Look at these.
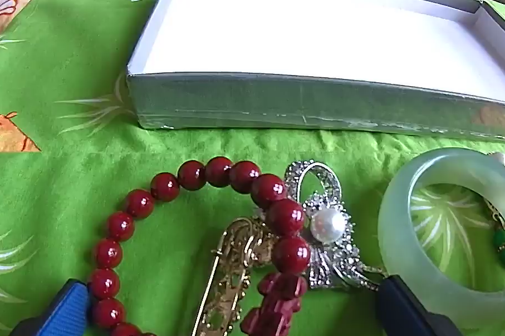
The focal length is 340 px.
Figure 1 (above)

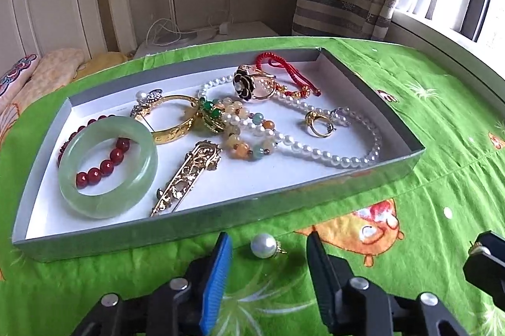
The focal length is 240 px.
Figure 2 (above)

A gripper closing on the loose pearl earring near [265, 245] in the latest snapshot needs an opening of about 0.015 m.
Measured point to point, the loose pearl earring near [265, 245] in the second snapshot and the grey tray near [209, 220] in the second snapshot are 0.032 m apart.
